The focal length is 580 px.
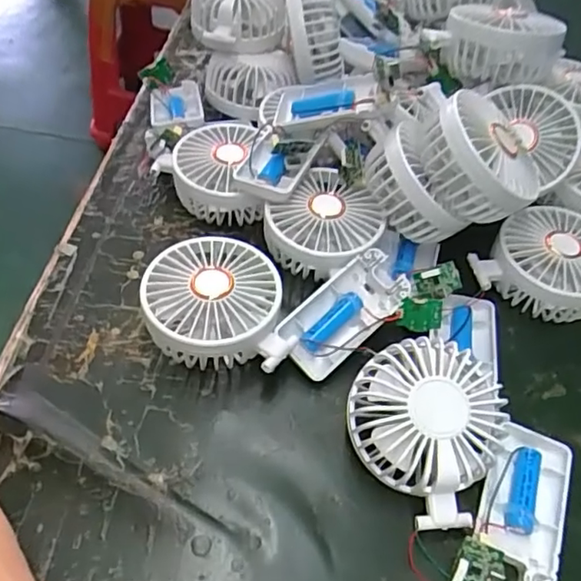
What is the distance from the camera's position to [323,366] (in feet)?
1.218

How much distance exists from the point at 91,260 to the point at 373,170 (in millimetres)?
216

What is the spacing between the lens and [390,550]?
0.312 metres

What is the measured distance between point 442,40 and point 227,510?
0.376 meters

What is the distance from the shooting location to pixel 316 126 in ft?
1.424

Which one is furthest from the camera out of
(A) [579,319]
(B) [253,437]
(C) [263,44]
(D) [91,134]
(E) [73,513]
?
(D) [91,134]

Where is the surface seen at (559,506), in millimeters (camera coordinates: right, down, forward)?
(154, 123, 330)

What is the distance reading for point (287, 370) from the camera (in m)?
0.374

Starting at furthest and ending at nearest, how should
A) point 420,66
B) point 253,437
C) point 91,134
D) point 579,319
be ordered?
1. point 91,134
2. point 420,66
3. point 579,319
4. point 253,437

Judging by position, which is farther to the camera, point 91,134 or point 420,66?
point 91,134

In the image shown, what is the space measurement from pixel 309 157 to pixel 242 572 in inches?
11.05

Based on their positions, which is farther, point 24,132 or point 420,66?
point 24,132

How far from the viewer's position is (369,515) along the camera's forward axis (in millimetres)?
325

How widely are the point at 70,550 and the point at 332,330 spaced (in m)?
0.196

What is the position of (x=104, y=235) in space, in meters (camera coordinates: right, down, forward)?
(-0.144, -0.042, 0.445)

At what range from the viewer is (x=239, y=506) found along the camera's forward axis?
12.61 inches

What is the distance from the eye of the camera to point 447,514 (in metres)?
0.310

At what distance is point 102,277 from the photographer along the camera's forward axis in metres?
0.416

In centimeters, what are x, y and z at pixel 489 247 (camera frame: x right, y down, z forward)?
(14.7, -3.2, 42.9)

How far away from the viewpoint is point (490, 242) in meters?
0.428

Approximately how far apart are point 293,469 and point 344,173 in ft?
0.718

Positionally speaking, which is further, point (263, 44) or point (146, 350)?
point (263, 44)

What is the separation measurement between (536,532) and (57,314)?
0.324m
